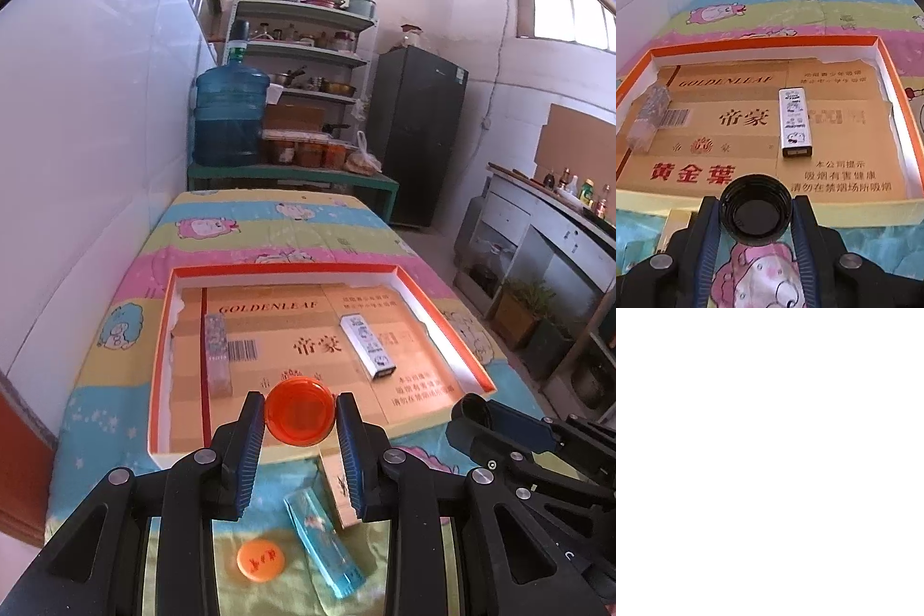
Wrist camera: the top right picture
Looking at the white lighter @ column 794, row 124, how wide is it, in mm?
approx. 25 millimeters
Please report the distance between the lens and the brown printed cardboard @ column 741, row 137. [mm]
approx. 270 millimeters
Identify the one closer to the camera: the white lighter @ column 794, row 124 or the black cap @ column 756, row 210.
the black cap
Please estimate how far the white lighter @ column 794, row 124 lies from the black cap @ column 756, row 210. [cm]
approx. 14.2 centimeters
